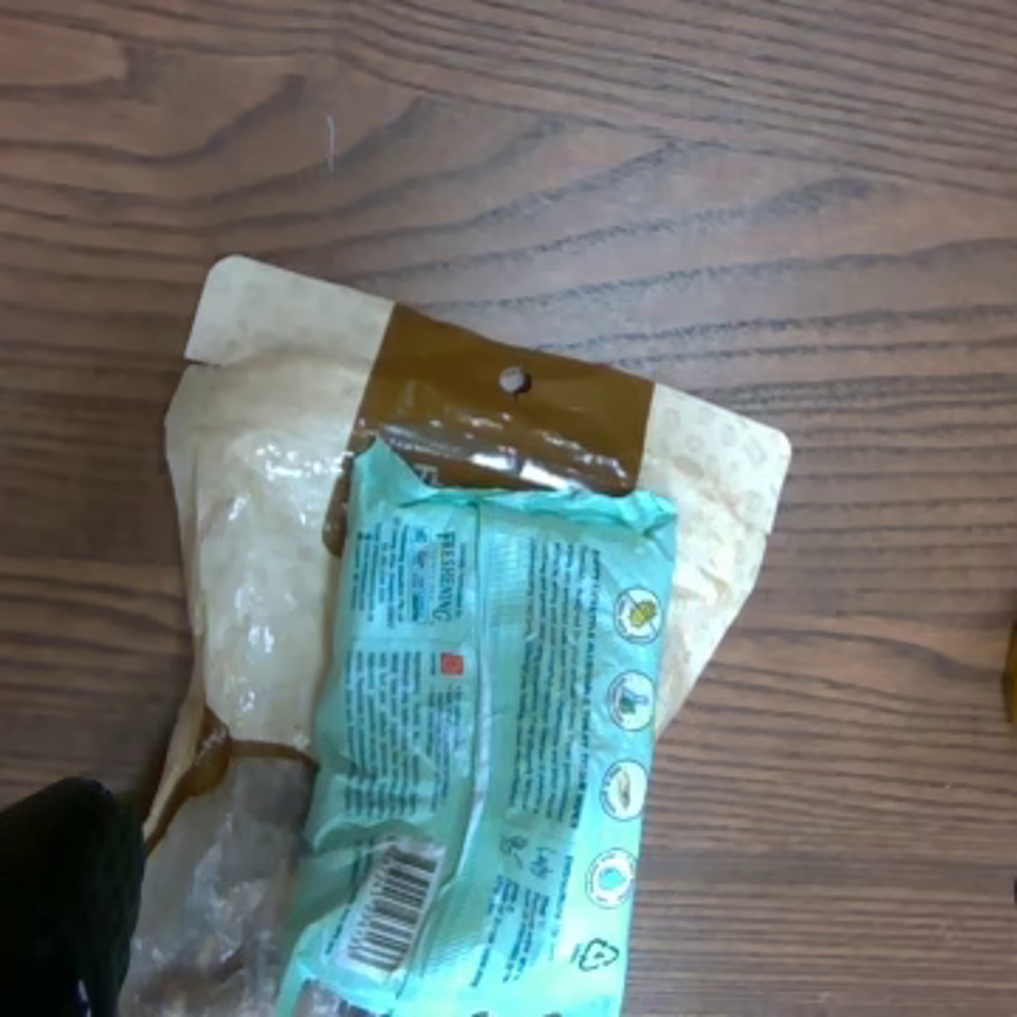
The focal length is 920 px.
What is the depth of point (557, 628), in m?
0.202
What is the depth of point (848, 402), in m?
0.253
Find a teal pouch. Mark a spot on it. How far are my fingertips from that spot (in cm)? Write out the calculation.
Where the fingertips would meet: at (557, 836), depth ≈ 9.5 cm
Teal pouch: at (461, 913), depth ≈ 19.7 cm
Forward = object depth - fingertip depth = 19.7 - 9.5 = 10.2 cm
Right of the fingertips ≈ -2.2 cm
Down from the fingertips ≈ 5.3 cm
Distance = √(forward² + right² + down²) = √(10.2² + (-2.2)² + 5.3²) = 11.7 cm
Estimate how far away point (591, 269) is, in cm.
23.6
